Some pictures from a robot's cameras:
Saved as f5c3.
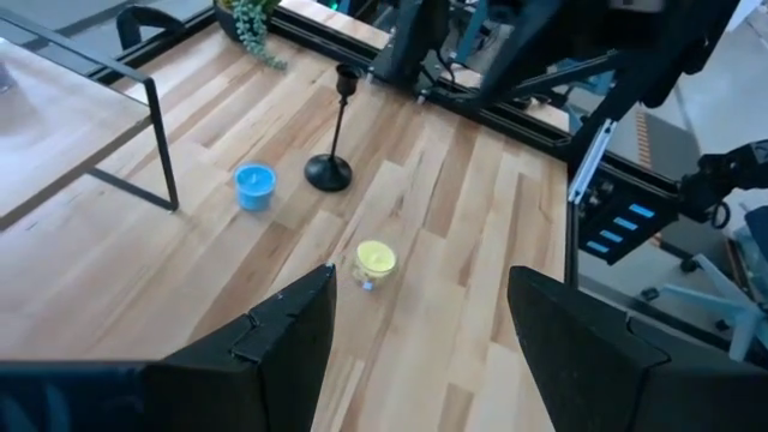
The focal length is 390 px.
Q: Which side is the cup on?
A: left
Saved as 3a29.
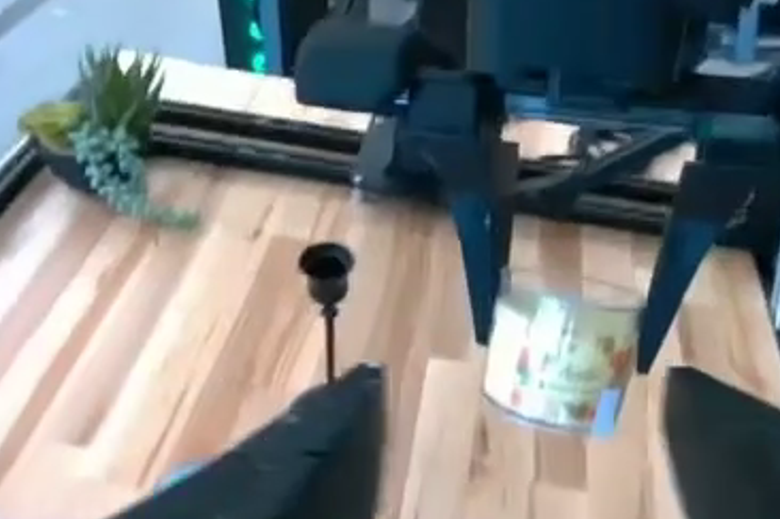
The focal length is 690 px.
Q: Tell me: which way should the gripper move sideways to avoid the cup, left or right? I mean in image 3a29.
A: left
